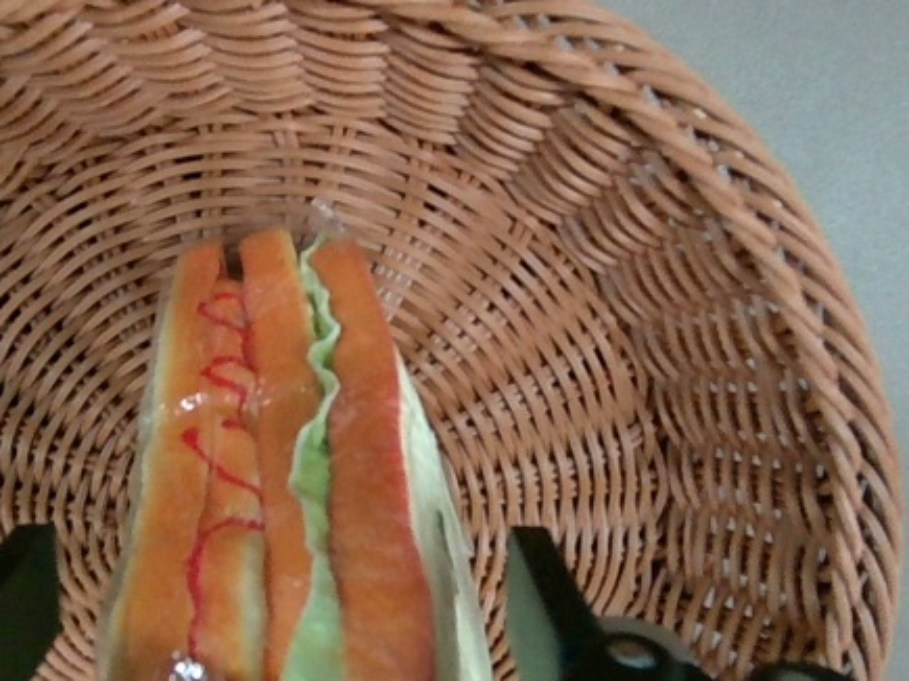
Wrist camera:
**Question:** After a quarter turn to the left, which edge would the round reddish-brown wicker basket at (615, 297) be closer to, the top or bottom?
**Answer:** Top.

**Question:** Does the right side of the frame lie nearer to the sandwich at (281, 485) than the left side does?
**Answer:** No.

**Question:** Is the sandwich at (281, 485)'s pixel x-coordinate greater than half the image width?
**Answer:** No.

